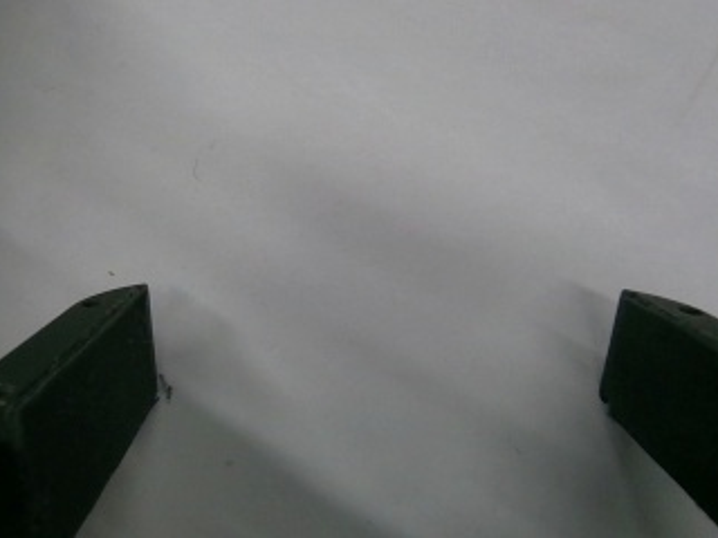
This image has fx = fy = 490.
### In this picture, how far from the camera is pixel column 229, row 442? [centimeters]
9.8 centimeters, roughly.

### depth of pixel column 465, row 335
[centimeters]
Its depth is about 10.8 centimeters.

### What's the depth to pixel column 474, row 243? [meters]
Close to 0.117 meters.

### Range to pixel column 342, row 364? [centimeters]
10.5 centimeters from the camera.

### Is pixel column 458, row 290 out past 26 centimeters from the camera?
no

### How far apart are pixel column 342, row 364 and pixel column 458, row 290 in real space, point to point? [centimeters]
Approximately 3.1 centimeters.

